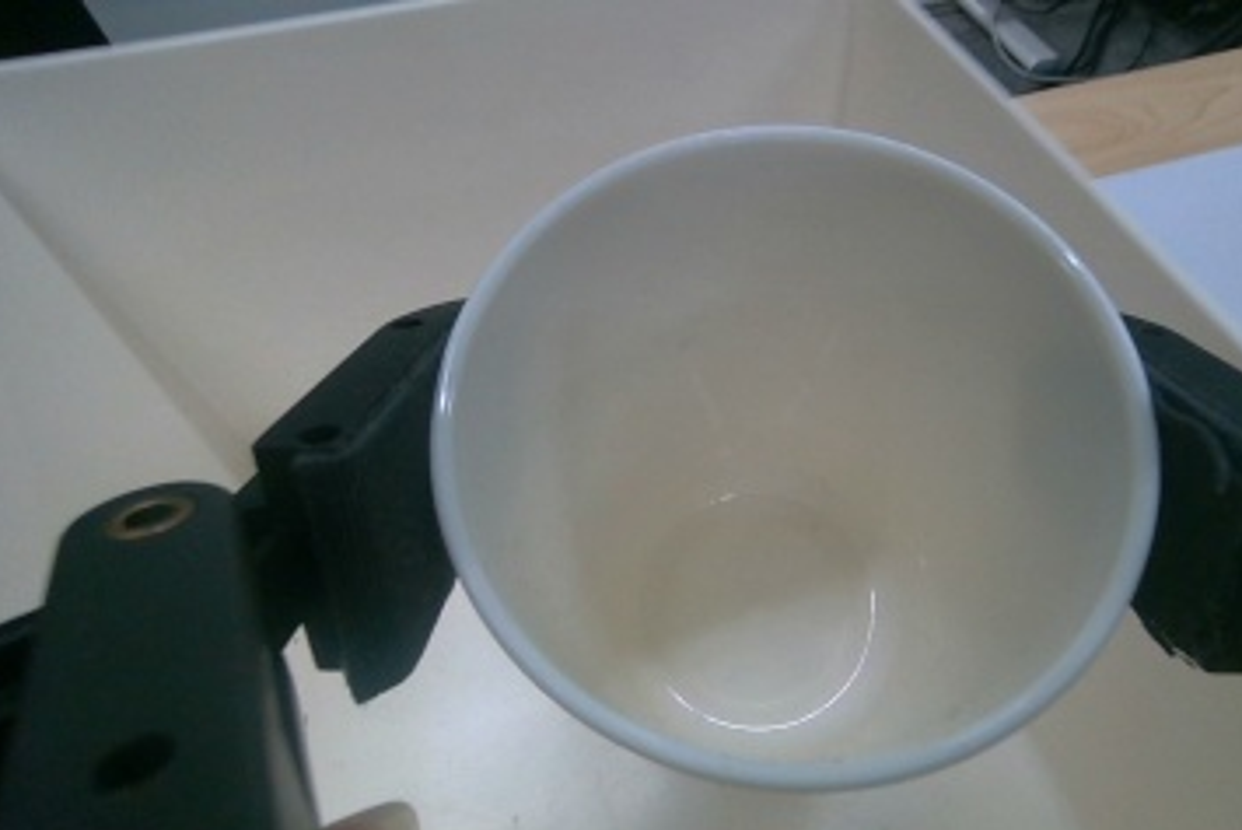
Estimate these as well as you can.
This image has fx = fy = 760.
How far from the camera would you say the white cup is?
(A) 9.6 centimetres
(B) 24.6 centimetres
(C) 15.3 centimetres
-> C
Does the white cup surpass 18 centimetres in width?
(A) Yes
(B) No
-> B
